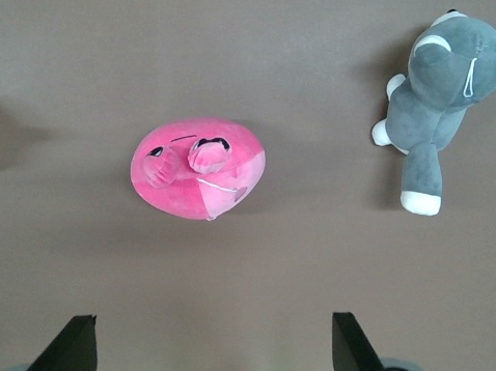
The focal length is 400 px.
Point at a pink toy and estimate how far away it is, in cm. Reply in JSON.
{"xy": [197, 166], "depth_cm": 46.3}
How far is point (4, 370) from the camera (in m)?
0.74
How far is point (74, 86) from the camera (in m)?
0.64
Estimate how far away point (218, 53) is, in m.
0.62
